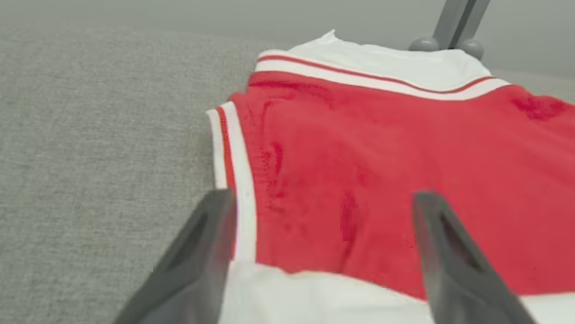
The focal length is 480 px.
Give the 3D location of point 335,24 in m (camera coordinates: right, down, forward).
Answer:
(0.062, -0.171, 0.599)

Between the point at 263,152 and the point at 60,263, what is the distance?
87 mm

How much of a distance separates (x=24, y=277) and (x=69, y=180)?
46 mm

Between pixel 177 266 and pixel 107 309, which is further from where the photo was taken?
pixel 107 309

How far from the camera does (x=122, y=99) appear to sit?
0.243m

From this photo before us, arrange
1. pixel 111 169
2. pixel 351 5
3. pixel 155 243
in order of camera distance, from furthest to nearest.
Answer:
pixel 351 5, pixel 111 169, pixel 155 243

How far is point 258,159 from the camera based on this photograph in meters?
0.206

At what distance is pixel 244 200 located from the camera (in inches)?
7.41

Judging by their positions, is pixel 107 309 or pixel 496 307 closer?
pixel 496 307

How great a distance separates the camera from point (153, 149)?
8.40 inches

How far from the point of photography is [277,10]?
58.7cm

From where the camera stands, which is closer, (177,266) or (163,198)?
(177,266)

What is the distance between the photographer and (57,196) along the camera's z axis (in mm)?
188

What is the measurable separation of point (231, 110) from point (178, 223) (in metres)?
0.063

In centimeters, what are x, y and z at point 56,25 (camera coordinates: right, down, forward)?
(-13.9, -8.2, 30.2)

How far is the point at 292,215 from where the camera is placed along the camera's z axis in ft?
0.616

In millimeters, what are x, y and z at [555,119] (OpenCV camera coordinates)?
(161, -25, 271)

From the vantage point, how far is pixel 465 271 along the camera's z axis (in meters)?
0.079

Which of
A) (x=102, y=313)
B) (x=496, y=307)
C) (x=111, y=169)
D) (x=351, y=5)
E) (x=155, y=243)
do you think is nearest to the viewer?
(x=496, y=307)

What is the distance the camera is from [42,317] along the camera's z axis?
0.497 ft

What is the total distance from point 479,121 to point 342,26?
1.233ft

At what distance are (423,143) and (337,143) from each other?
4.9cm

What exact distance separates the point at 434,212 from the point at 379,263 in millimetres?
80
